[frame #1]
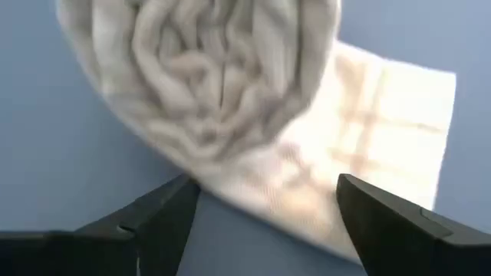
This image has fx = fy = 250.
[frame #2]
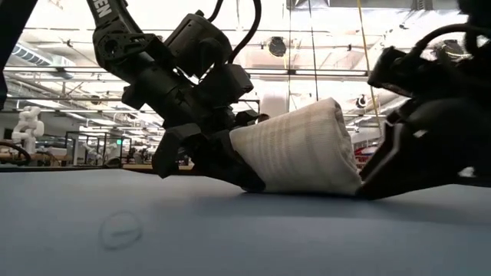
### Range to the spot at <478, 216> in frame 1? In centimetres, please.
14.0 cm

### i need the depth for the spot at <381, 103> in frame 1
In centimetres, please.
13.2 cm

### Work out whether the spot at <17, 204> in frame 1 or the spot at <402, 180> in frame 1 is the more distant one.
the spot at <402, 180> in frame 1

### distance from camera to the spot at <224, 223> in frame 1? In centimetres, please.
11.2 cm

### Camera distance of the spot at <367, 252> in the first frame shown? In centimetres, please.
8.5 cm

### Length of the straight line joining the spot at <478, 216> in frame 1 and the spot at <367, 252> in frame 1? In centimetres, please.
10.5 cm

